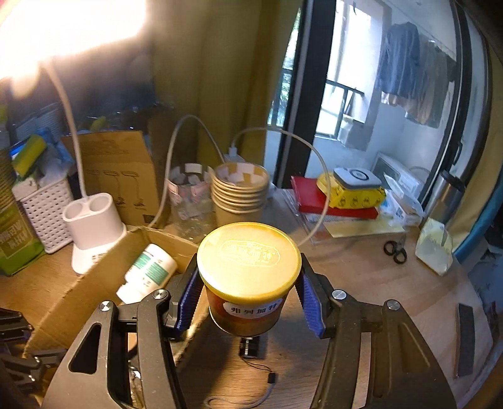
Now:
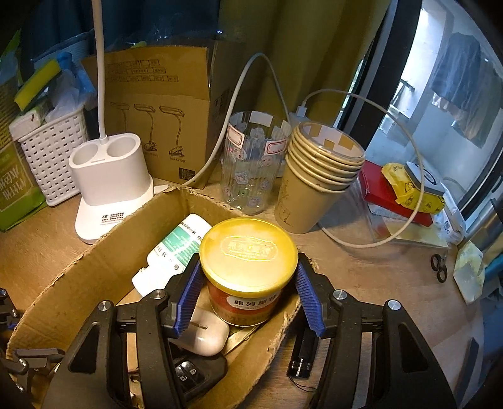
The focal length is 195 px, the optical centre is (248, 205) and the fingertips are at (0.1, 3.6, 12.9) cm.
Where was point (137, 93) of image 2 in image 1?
[104, 162]
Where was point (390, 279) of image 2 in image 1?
[335, 273]
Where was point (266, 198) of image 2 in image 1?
[211, 227]
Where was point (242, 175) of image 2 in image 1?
[183, 213]
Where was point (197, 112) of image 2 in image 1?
[146, 173]
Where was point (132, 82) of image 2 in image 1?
[99, 155]
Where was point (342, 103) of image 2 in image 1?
[266, 136]
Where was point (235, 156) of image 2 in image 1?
[175, 201]
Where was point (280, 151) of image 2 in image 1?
[205, 192]
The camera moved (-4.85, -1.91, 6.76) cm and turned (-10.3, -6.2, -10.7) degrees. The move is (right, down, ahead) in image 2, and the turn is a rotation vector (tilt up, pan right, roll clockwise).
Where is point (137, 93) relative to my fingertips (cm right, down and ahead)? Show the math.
Match in image 1: (104, 162)
Lens distortion: too large to triangulate
Estimated depth: about 15.3 cm
Right of the camera: about -11.6 cm
Down from the camera: about -11.7 cm
Offset = (right, down, depth) - fingertips = (-11.6, -11.7, 15.3) - (0.1, 3.6, 12.9) = (-11.7, -15.3, 2.4) cm
Between the fingers? no
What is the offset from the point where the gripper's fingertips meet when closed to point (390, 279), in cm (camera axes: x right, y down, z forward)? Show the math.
Match in image 1: (335, 273)
Lens distortion: too large to triangulate
Estimated depth: about 19.3 cm
Right of the camera: about 18.9 cm
Down from the camera: about 9.8 cm
Offset = (right, down, depth) - fingertips = (18.9, 9.8, 19.3) - (0.1, 3.6, 12.9) = (18.8, 6.2, 6.4) cm
Between the fingers? no
